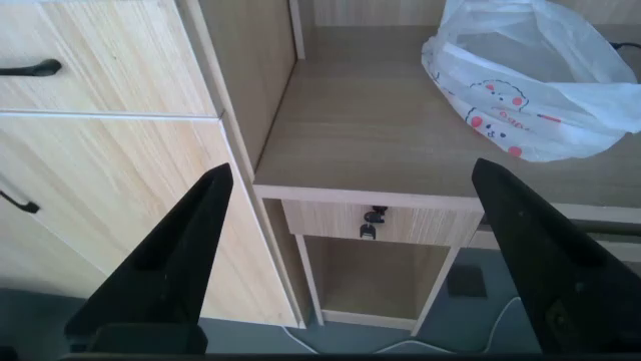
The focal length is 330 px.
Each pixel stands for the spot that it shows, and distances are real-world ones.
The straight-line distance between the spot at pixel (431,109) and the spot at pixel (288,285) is 44.7 centimetres.
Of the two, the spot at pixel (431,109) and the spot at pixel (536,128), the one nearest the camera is the spot at pixel (536,128).
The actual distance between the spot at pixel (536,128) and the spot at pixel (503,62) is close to 20.6 centimetres.
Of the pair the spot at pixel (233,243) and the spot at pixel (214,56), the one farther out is the spot at pixel (233,243).
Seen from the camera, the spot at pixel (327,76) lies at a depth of 57.7 centimetres.
